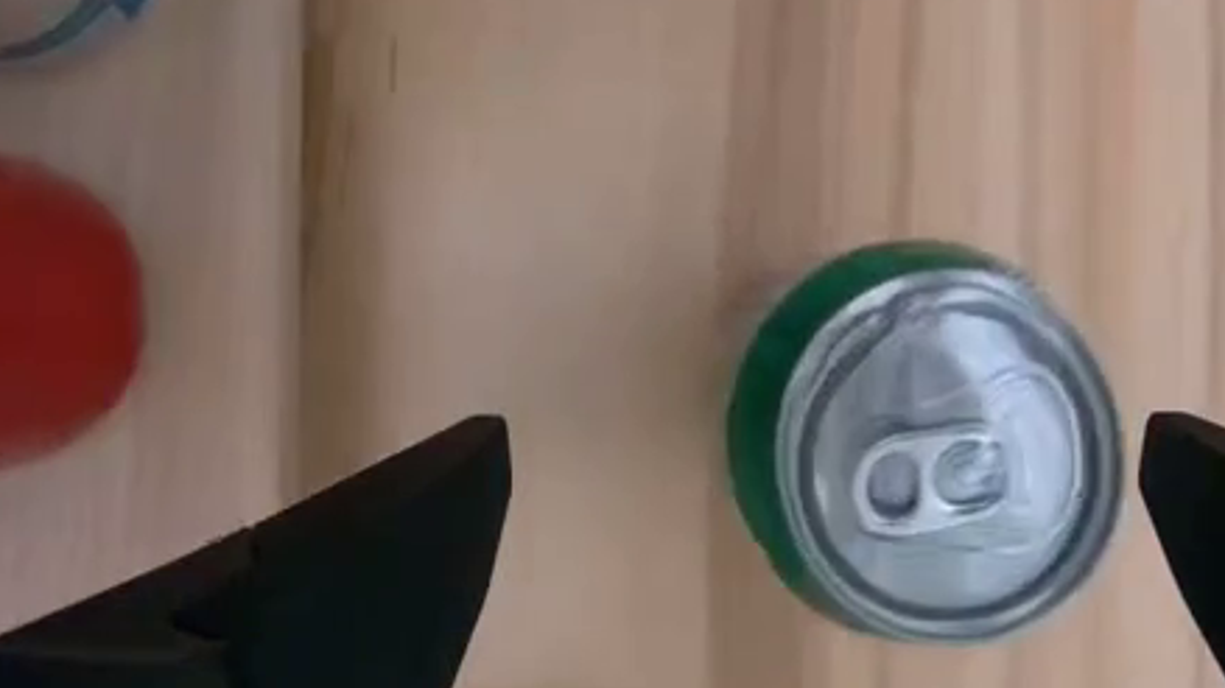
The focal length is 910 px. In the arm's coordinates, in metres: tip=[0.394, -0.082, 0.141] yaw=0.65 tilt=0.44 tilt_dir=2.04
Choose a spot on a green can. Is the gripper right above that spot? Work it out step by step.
Green can: pixel (921, 423)
Going straight down, the gripper lands at: (813, 430)
Error right in the image ≈ 0.016 m
Error up in the image ≈ 0.001 m
Image right, in the arm's axes = (cos(yaw), sin(yaw)) = (cos(0.65), sin(0.65)) = (0.796, 0.605)
Image up, in the arm's axes = (-sin(yaw), cos(yaw)) = (-0.605, 0.796)
Move = error right × image right + error up × image up = 0.016 × (0.796, 0.605) + 0.001 × (-0.605, 0.796) = (0.012, 0.010) m
Goal = tip + move = (0.394, -0.082) + (0.012, 0.010) = (0.406, -0.072) m
Length of the move = √(0.012² + 0.010²) = 0.016 m
Lined up (within 0.02 m)? 0.016 < 0.02, so yes
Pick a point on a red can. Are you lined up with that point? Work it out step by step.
Red can: pixel (4, 283)
Going straight down, the gripper lands at: (813, 430)
Error right in the image ≈ -0.134 m
Error up in the image ≈ 0.022 m
Image right, in the arm's axes = (cos(yaw), sin(yaw)) = (cos(0.65), sin(0.65)) = (0.796, 0.605)
Image up, in the arm's axes = (-sin(yaw), cos(yaw)) = (-0.605, 0.796)
Move = error right × image right + error up × image up = -0.134 × (0.796, 0.605) + 0.022 × (-0.605, 0.796) = (-0.120, -0.064) m
Goal = tip + move = (0.394, -0.082) + (-0.120, -0.064) = (0.274, -0.146) m
Length of the move = √((-0.120)² + (-0.064)²) = 0.136 m
Lined up (within 0.02 m)? 0.136 ≥ 0.02, so no
